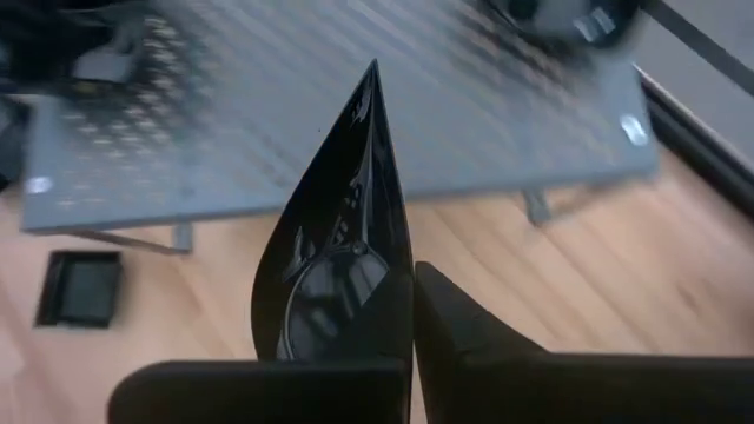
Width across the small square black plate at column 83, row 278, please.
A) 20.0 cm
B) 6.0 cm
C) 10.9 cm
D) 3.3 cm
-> B
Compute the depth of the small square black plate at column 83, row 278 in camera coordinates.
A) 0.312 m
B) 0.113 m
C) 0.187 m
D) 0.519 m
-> A
